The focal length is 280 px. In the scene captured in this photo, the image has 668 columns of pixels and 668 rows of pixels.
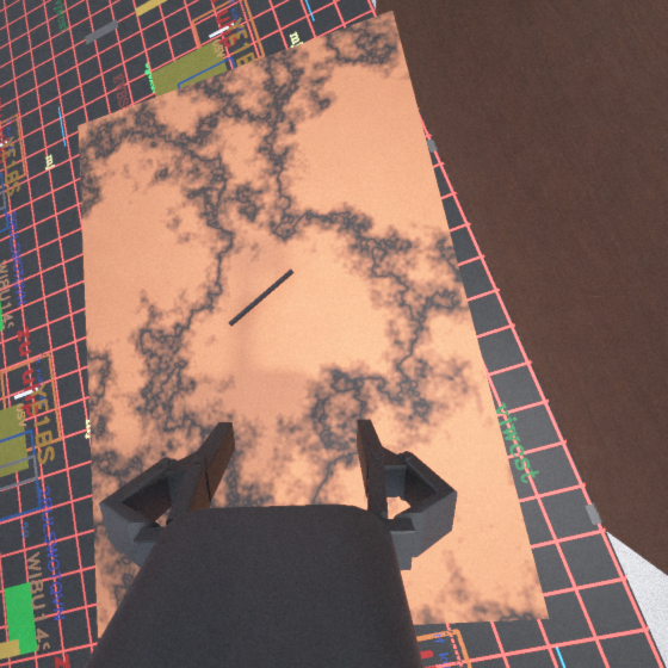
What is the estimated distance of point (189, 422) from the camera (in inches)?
11.34

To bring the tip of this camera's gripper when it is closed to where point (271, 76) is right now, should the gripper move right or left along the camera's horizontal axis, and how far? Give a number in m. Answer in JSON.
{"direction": "left", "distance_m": 0.049}

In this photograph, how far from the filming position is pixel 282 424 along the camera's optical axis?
0.271 meters

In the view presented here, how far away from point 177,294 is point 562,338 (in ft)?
2.605

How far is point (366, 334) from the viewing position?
0.267 meters

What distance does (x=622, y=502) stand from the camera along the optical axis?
2.145 feet

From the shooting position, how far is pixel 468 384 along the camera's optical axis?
0.246 metres

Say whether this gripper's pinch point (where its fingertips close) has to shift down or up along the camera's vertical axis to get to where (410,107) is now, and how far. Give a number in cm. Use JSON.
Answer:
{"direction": "up", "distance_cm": 29.1}

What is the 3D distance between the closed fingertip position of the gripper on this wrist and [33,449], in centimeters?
35.4

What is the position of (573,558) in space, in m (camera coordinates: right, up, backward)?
(0.185, -0.174, -0.218)

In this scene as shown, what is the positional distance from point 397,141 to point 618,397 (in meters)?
0.652

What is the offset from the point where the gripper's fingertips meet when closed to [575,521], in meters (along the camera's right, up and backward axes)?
(0.212, -0.086, -0.051)

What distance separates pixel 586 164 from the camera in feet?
1.505

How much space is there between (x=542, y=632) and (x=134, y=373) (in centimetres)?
42.9

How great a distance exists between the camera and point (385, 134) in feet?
0.949

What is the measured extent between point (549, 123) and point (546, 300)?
361 mm

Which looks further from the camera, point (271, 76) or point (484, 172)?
point (484, 172)

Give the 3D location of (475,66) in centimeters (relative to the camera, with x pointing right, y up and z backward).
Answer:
(32.0, 60.6, -63.9)

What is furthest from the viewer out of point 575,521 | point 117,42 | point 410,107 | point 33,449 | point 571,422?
point 571,422

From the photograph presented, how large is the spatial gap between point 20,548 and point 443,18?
4.067ft

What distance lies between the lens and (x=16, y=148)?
15.06 inches

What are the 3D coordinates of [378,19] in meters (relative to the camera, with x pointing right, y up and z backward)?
(0.049, 0.342, -0.307)

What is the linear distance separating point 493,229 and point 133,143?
83.1 centimetres

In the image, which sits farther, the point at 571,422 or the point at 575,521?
the point at 571,422

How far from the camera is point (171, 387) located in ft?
0.973

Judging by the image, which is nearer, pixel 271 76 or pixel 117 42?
pixel 271 76

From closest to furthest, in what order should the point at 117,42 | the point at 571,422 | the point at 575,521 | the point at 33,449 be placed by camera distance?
1. the point at 575,521
2. the point at 33,449
3. the point at 117,42
4. the point at 571,422
